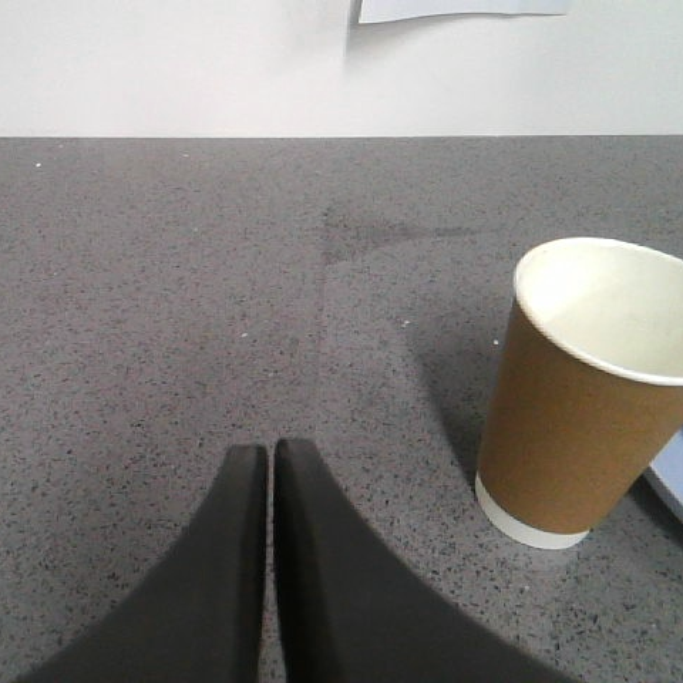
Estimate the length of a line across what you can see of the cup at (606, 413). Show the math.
Real size ≈ 14.0 cm
Endpoints: (581, 540), (640, 247)
Size in the image = √((640 - 581)² + (540 - 247)²) = 299 px
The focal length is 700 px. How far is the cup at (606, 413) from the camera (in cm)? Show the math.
Depth = focal length × real size / size in the image = 700 × 14.0 / 299 = 32.8 cm
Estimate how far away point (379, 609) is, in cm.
7.0
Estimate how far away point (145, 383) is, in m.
0.409
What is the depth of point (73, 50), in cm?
61.2
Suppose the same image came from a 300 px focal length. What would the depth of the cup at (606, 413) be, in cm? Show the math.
Depth = focal length × real size / size in the image = 300 × 14.0 / 299 = 14.0 cm
